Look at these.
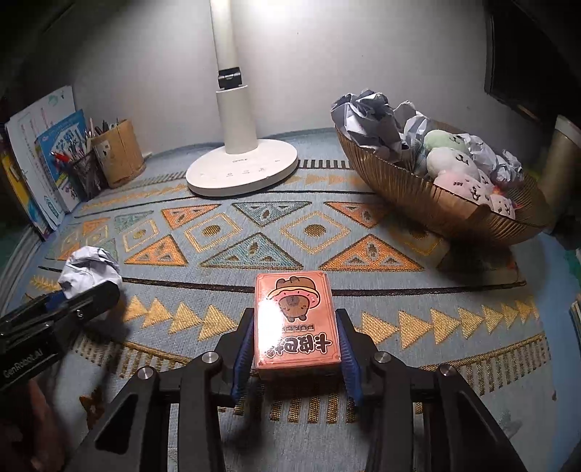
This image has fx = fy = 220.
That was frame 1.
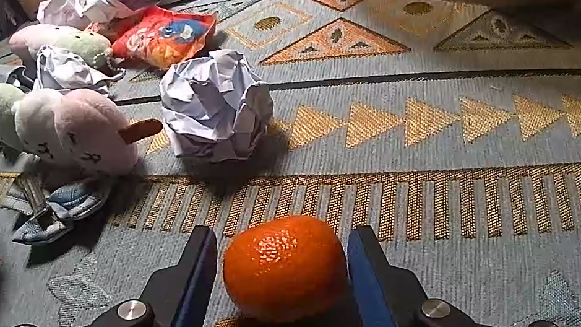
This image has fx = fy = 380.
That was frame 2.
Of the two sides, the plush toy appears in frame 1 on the right.
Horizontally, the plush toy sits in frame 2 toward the left.
